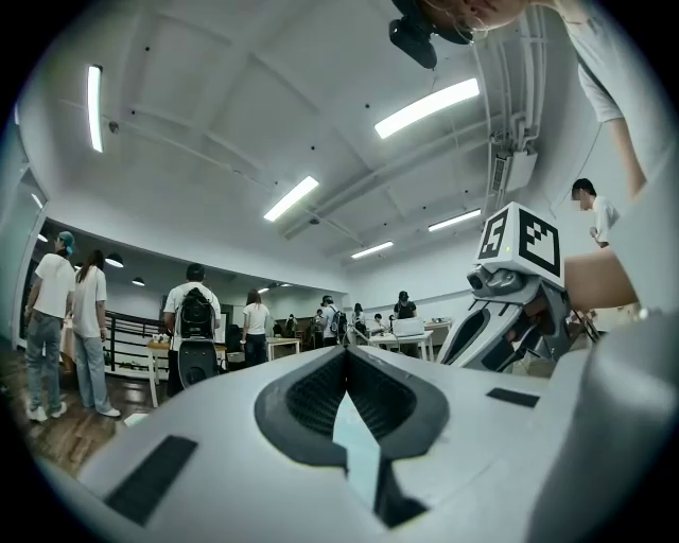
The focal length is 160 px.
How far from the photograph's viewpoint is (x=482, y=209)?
329.1cm

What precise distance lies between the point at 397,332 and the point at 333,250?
340.3 cm

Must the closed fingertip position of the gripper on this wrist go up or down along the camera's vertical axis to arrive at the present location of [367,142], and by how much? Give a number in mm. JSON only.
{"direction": "up", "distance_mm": 2067}

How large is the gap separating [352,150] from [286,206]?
143.2 cm

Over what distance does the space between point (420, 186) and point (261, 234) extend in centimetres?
367.9

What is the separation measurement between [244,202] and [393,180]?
9.920ft

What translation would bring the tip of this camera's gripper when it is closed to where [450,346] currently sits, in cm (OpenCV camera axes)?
(11.2, 3.4, 3.9)

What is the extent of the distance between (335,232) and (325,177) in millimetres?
1621

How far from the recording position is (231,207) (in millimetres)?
2961

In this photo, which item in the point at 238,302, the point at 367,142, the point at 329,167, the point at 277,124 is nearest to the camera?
the point at 277,124

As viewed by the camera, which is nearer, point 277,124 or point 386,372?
point 386,372

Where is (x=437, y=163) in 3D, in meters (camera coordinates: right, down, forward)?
(1.744, -1.927, 2.382)

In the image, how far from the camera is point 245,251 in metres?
3.153

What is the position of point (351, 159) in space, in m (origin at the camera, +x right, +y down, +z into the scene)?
(0.158, -1.886, 2.458)

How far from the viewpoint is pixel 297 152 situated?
2.250 m

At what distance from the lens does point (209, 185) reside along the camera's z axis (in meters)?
2.401

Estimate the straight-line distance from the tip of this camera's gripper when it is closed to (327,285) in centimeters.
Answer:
490.5

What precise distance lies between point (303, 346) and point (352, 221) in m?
4.372

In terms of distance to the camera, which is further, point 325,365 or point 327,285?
point 327,285

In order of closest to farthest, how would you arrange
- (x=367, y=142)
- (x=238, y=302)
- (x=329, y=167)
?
(x=367, y=142)
(x=329, y=167)
(x=238, y=302)

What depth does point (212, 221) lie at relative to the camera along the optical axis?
2632 millimetres

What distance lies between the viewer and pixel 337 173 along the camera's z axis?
2706 mm

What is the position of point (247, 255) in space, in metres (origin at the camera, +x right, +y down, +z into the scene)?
(-2.054, -0.294, 3.180)

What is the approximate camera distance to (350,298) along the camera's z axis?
5.604 metres

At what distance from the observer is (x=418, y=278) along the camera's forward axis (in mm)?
4581

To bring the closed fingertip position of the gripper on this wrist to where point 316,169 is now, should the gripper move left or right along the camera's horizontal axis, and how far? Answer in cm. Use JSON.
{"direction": "left", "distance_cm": 46.9}

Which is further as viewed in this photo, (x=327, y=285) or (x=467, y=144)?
(x=327, y=285)
